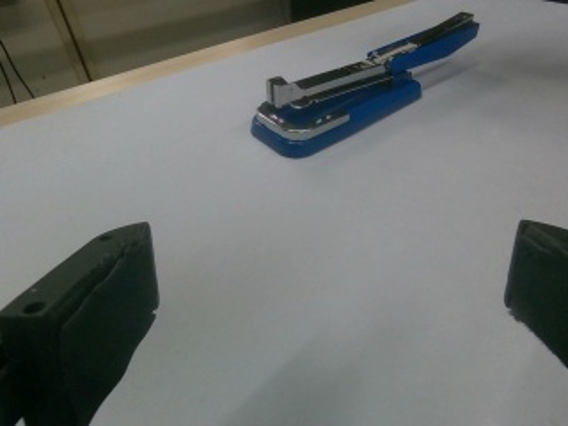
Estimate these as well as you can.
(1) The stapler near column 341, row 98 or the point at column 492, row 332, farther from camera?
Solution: the stapler near column 341, row 98
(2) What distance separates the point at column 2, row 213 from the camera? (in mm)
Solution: 222 mm
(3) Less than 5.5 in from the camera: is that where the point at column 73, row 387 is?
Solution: yep
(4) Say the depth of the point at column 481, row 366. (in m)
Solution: 0.14 m
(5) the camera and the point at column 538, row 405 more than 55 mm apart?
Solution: yep
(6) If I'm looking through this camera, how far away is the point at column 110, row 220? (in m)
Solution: 0.21 m
